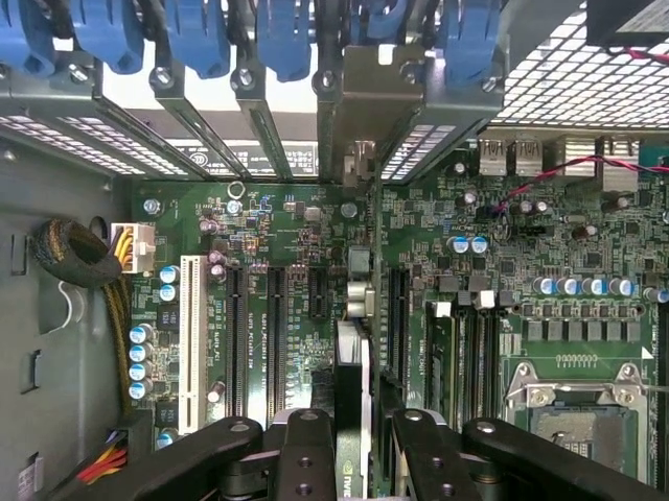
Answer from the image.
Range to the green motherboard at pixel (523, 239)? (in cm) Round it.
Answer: about 21 centimetres
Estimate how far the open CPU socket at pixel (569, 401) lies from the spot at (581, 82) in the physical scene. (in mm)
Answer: about 159 millimetres
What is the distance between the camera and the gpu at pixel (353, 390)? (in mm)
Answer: about 126 millimetres
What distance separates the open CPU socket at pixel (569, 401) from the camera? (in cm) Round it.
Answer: about 21 centimetres
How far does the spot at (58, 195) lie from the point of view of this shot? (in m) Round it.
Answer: about 0.16 metres
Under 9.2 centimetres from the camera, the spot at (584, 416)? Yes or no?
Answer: no
